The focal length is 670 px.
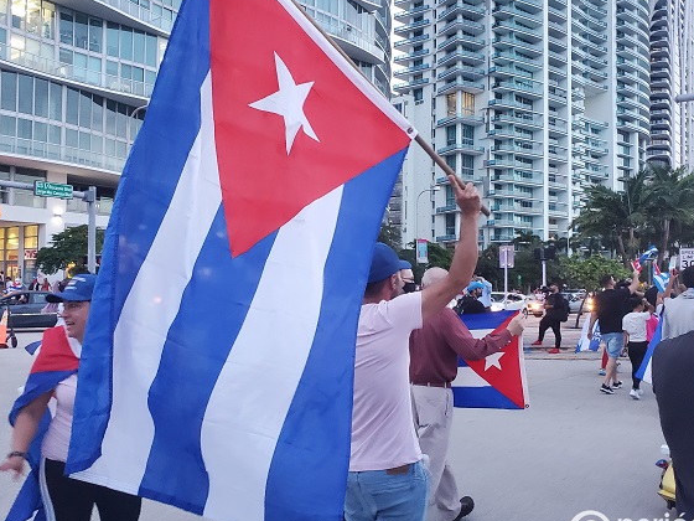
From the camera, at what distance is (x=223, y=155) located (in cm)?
253

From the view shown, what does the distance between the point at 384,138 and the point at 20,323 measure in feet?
74.0

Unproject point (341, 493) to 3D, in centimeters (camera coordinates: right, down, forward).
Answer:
(-2, 74, 212)

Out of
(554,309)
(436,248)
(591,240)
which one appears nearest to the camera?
(554,309)

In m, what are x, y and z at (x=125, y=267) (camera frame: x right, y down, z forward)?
(-0.80, 0.03, 2.43)

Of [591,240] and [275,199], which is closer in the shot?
[275,199]

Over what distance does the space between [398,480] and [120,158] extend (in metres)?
53.4

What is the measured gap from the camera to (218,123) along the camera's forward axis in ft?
8.40

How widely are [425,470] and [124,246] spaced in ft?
4.78

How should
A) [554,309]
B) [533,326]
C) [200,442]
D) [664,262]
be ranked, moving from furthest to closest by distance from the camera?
[664,262] > [533,326] > [554,309] > [200,442]

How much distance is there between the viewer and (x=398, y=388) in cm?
263

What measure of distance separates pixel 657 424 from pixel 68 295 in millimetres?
7068

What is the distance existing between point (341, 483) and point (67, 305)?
5.21 feet

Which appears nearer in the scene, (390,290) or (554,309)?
(390,290)

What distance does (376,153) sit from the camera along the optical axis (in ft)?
8.35

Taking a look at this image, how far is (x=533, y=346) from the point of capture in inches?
690

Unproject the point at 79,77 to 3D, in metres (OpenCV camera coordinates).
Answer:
(-18.76, -12.83, 47.67)

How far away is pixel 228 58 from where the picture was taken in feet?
8.46

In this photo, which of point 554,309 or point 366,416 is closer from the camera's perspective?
point 366,416

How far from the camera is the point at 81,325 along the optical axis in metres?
2.97

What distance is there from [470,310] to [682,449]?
417 centimetres

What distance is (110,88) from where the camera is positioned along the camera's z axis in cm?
4870

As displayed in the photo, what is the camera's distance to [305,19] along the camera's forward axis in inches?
101
